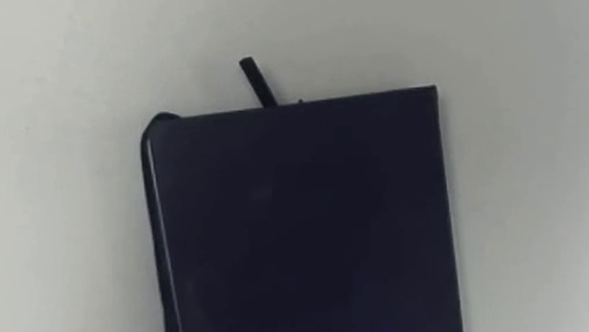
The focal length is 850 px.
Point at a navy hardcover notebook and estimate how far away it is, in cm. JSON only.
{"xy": [319, 249], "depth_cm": 41.2}
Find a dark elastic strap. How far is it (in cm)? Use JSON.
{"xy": [159, 251], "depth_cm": 39.3}
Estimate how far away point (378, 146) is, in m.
0.415
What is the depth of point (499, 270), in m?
0.465
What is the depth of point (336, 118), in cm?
40.8
